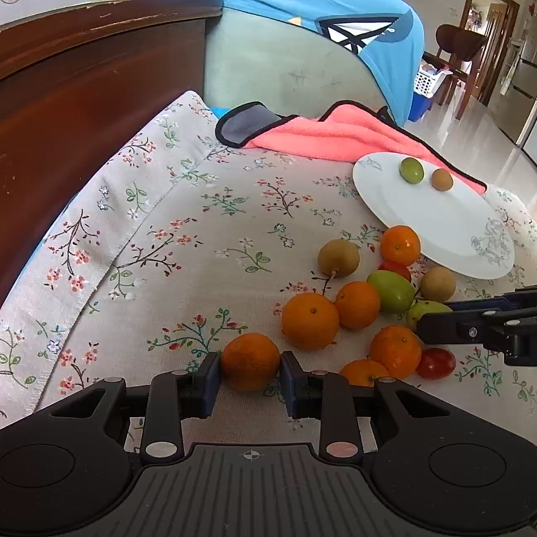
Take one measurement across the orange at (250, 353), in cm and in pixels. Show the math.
Actual span ≈ 2.8 cm
Edge pixels: (250, 333), (250, 390)
Span in pixels = 390 − 333 = 57 px
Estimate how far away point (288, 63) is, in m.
0.355
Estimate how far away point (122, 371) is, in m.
0.162
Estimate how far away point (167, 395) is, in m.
0.086
